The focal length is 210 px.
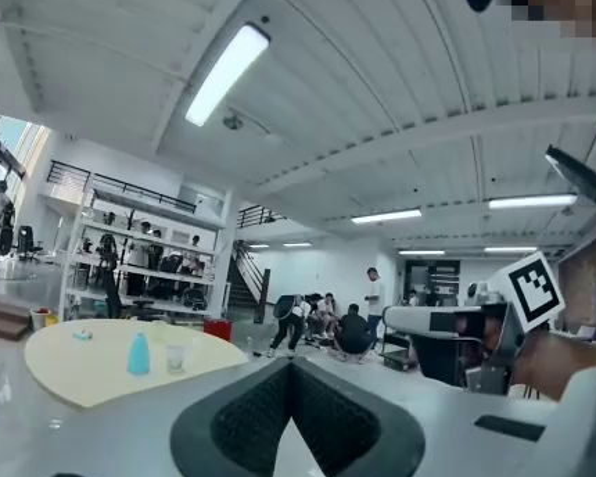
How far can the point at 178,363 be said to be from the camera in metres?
0.641

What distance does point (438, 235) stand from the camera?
4.360m

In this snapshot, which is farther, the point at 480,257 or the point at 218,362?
the point at 480,257

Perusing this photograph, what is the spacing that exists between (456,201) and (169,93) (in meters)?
4.030

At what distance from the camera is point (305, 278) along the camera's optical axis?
220.03 inches

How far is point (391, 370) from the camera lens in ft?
8.811

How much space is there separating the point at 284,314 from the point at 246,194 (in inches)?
82.90

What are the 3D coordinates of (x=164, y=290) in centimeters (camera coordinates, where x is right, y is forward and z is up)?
(-207.4, 281.3, -78.3)

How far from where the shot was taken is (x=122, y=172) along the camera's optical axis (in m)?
5.472

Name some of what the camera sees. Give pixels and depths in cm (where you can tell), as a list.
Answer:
- blue container (139, 354): 53.3 cm
- table (89, 370)
- cup (173, 359): 64.0 cm

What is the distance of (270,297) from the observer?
5.972 metres

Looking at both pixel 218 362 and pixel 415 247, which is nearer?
pixel 218 362

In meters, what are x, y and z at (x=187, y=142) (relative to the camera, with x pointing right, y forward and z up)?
(-1.515, 2.594, 1.377)

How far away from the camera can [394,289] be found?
5200 millimetres

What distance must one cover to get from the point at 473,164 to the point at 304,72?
2.095 meters

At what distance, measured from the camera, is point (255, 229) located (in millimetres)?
6005

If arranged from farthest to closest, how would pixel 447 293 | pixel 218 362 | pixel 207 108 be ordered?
1. pixel 447 293
2. pixel 207 108
3. pixel 218 362

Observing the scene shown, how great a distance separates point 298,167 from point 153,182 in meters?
5.994
